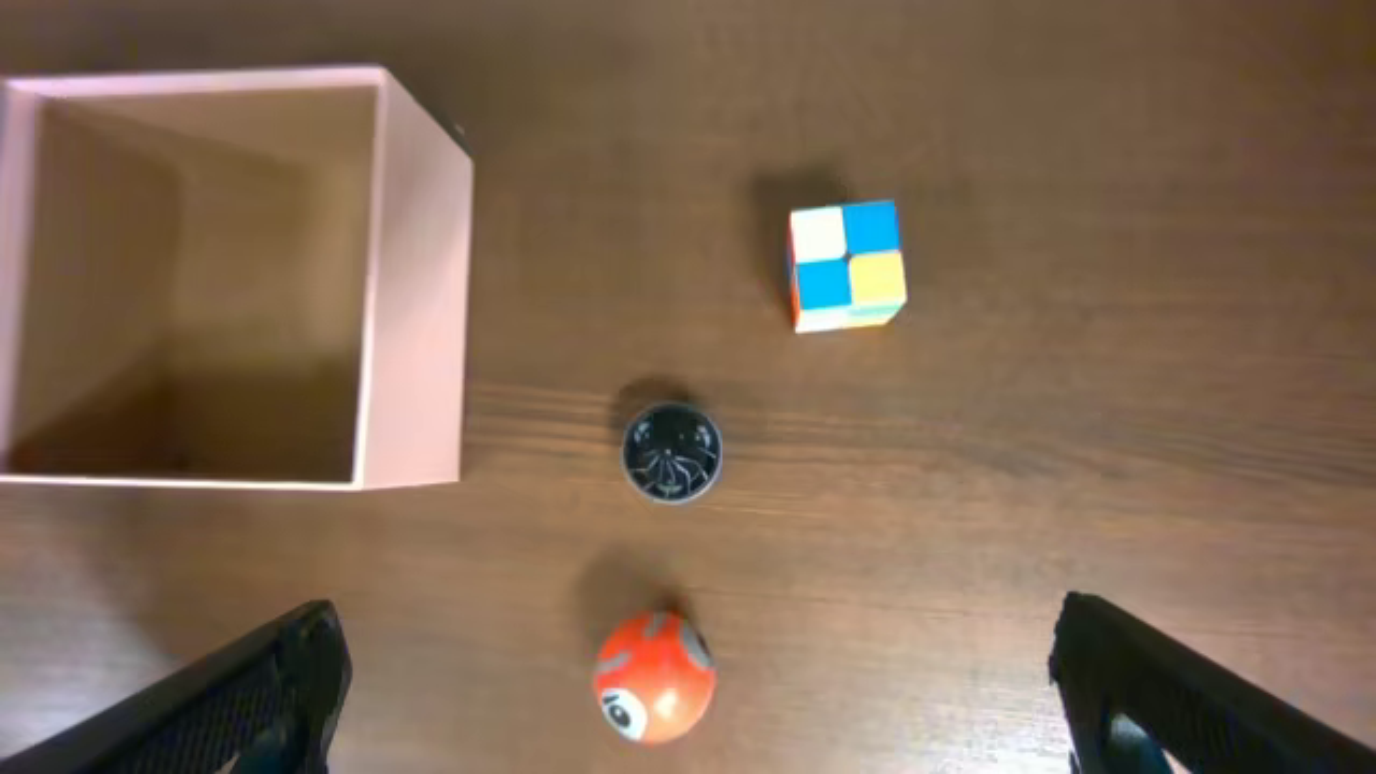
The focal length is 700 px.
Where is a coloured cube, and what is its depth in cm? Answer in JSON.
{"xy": [843, 265], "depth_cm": 33.2}
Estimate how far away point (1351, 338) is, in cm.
35.5
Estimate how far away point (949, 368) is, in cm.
37.2
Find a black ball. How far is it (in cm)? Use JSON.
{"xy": [671, 450], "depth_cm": 36.0}
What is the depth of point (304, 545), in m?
0.396
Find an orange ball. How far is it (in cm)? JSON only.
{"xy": [650, 678], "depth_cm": 31.6}
